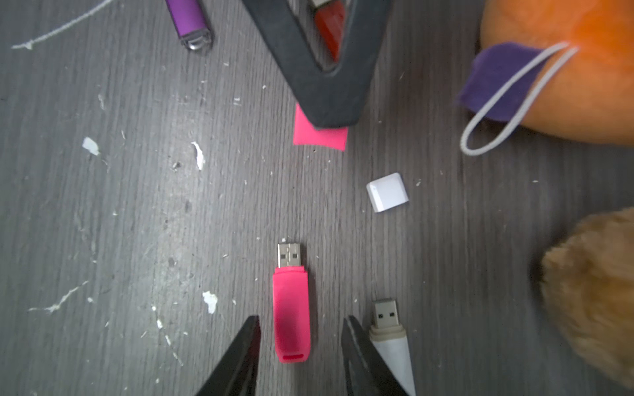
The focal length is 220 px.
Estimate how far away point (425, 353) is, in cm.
12.0
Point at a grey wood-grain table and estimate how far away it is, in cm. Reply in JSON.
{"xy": [137, 206], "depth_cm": 12.3}
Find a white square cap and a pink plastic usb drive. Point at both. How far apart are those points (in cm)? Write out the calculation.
White square cap: at (388, 192), depth ≈ 12.0 cm
Pink plastic usb drive: at (292, 309), depth ≈ 11.0 cm
Difference in the image plane ≈ 7.5 cm
Depth difference = 12.0 - 11.0 = 1.0 cm
Straight-line distance = √(difference in the image plane² + depth difference²) = √(7.5² + 1.0²) = 7.6 cm
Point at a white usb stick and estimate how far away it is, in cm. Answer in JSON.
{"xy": [388, 329], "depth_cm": 11.5}
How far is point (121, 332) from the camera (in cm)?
11.7
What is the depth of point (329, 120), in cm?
6.9
